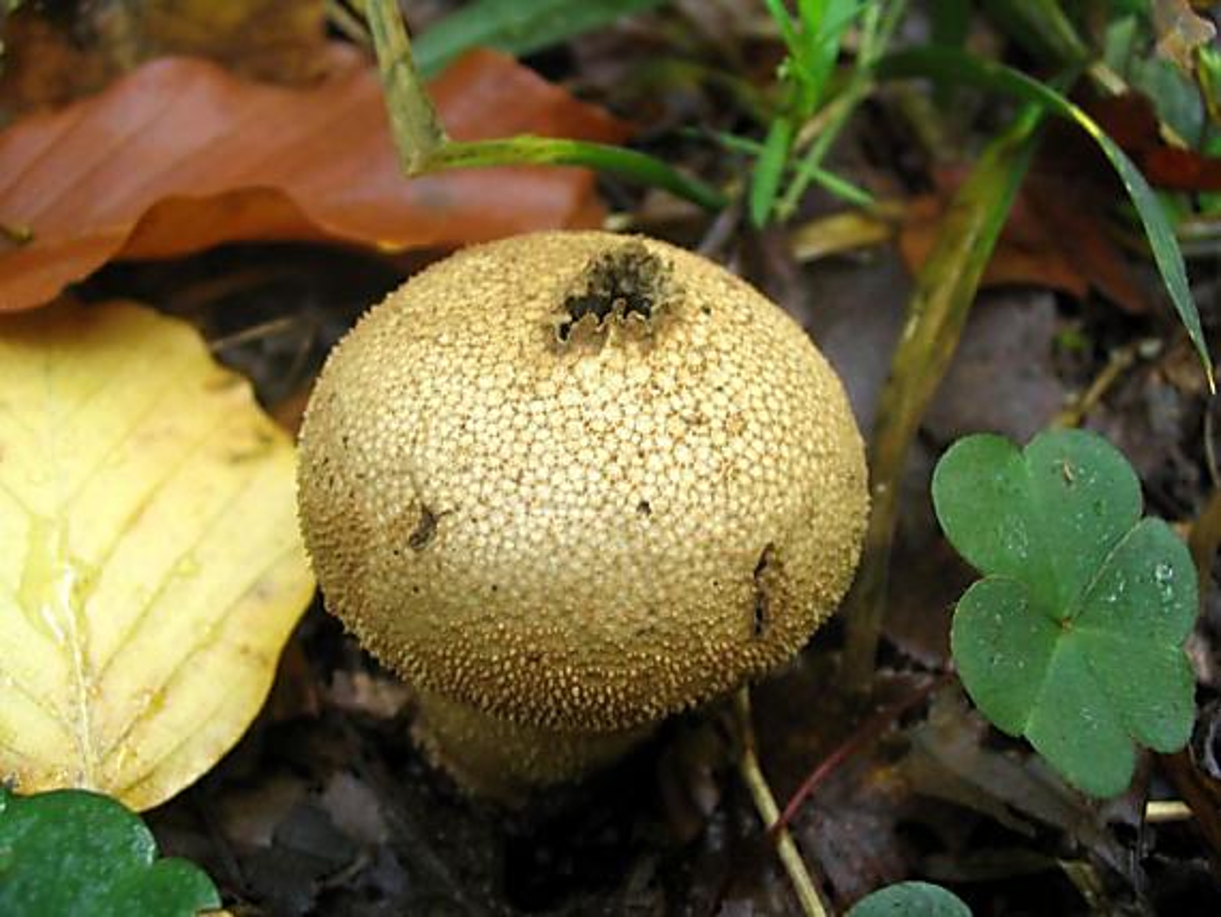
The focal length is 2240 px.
Q1. Can u tell how long the green clover leaf at 1069,603 is
Use cm.
A1. about 2.5cm

Q2. Does the puffball mushroom at 575,498 measure wider than 5cm across? Yes or no?
A2. no

Q3. will need to grip the green plant stem at 930,363, how wide is it
Use cm.
A3. about 0.4cm

Q4. please estimate depth for the green clover leaf at 1069,603
Use cm.
A4. about 15.7cm

